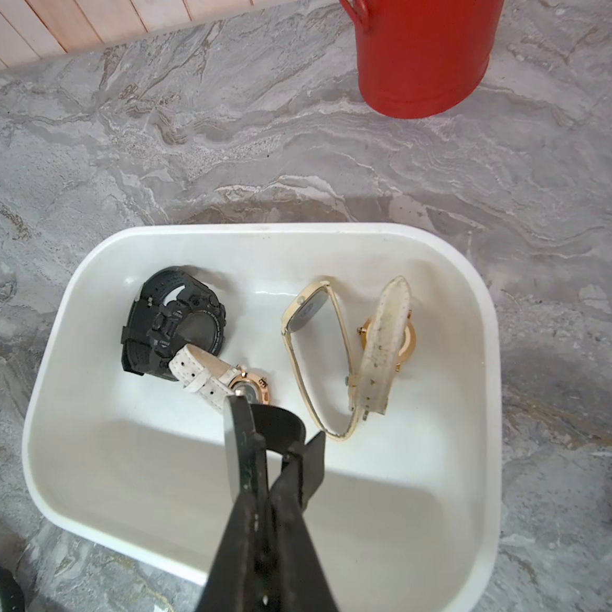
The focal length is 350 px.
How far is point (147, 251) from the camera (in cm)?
24.5
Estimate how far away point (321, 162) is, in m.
0.281
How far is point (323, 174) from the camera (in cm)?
27.7
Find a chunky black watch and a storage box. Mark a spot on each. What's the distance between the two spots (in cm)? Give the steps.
Chunky black watch: pixel (175, 321), depth ≈ 21.7 cm
Storage box: pixel (140, 478), depth ≈ 24.7 cm
Offset in the image plane ≈ 10.9 cm
Depth offset = 24.7 - 21.7 = 3.0 cm
Straight-line distance = √(offset in the image plane² + depth offset²) = √(10.9² + 3.0²) = 11.3 cm
